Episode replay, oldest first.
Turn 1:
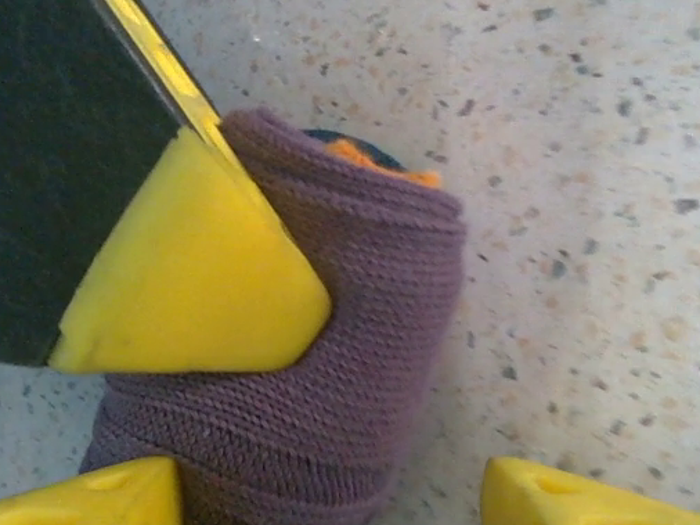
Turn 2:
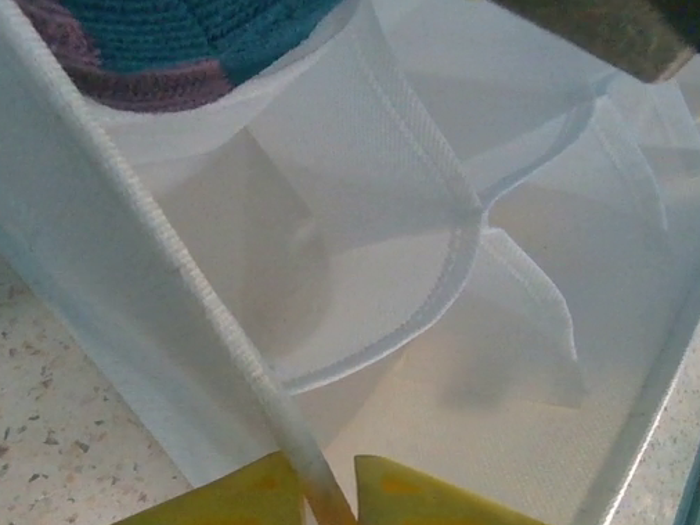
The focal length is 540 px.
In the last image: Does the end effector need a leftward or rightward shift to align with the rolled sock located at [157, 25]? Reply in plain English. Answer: Left, as far as I can tell.
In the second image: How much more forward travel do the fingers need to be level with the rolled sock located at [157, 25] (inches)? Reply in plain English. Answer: Estimated 0.4 in.
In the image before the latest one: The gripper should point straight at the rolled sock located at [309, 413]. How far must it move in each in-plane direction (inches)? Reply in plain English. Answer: Shift 0.1 in left and 0.6 in up.
